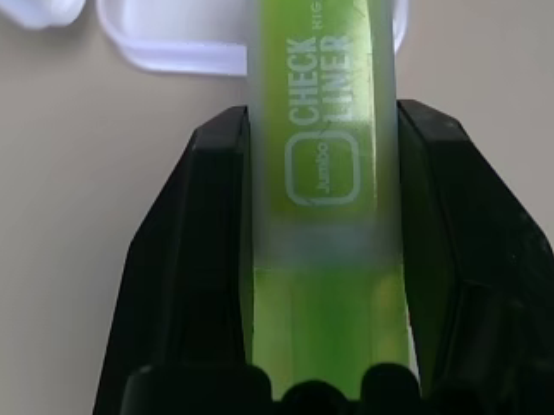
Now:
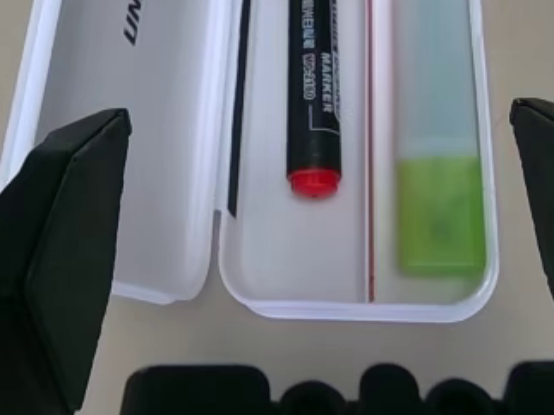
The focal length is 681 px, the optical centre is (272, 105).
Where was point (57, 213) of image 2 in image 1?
on the gripper
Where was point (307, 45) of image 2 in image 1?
out of view
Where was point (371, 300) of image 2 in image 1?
hidden
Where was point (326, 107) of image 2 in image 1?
out of view
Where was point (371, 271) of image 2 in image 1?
hidden
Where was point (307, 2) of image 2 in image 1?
out of view
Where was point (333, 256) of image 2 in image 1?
[228, 6]
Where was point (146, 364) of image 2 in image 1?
[2, 110]
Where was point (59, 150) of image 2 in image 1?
on the gripper
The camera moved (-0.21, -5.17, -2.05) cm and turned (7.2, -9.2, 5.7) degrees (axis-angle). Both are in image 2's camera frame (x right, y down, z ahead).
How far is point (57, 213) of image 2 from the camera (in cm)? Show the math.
Same point in image 1: it moves with the camera, so can't triangulate
Estimated depth ≈ 9.1 cm
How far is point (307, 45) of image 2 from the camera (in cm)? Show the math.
Same point in image 1: out of view, so can't triangulate
Estimated depth ≈ 23.5 cm
